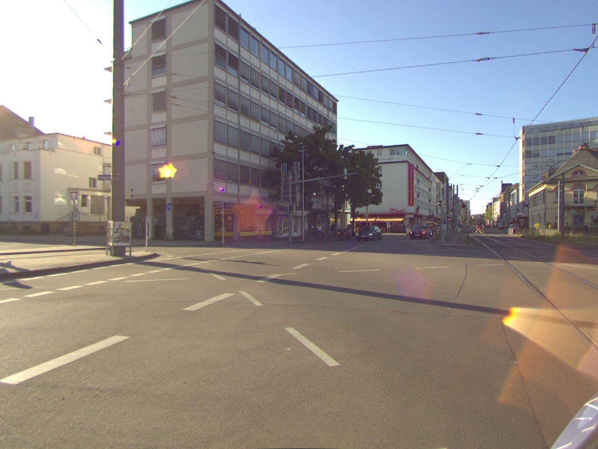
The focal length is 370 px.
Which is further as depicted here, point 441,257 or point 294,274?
point 441,257

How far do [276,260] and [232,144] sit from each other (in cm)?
2069

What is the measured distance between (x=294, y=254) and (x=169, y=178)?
1933cm

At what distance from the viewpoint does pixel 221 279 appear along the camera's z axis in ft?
30.7

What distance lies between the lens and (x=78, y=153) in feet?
149

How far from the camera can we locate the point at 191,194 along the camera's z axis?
31.2 m

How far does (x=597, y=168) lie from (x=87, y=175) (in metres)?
77.3

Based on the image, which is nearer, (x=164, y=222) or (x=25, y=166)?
(x=164, y=222)

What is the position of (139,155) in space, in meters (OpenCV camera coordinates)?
(-14.64, -6.07, 33.97)

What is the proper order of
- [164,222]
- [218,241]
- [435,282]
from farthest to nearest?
[164,222], [218,241], [435,282]

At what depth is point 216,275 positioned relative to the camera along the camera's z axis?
33.3ft

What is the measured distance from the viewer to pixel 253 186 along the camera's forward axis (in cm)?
3576

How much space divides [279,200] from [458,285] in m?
32.5

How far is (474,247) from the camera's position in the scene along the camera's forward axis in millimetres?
22872

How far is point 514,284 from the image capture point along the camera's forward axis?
9.09 m

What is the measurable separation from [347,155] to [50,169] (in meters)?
34.1

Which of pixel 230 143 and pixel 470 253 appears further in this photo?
pixel 230 143

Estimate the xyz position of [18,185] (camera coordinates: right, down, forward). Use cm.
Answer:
(-3147, -426, 4164)

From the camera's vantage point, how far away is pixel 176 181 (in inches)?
1258

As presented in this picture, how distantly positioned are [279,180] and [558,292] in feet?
97.7

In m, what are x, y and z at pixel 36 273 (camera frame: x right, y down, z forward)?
(-7.12, 1.29, 10.11)

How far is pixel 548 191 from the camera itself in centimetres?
6582

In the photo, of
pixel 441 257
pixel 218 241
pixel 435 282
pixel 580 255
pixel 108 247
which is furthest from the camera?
pixel 218 241
